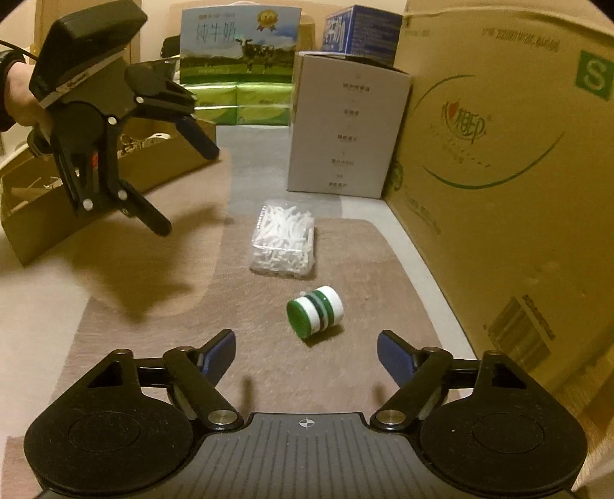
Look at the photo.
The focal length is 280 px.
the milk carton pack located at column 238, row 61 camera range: 0.519 metres.
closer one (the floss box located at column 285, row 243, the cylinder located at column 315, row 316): The cylinder.
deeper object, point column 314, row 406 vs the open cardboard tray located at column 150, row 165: The open cardboard tray located at column 150, row 165.
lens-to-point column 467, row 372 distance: 0.078 metres.
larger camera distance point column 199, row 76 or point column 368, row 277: Point column 199, row 76.
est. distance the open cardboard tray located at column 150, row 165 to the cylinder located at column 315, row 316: 0.299 metres.
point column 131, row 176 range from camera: 0.307 metres.
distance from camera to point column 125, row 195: 0.162 metres.
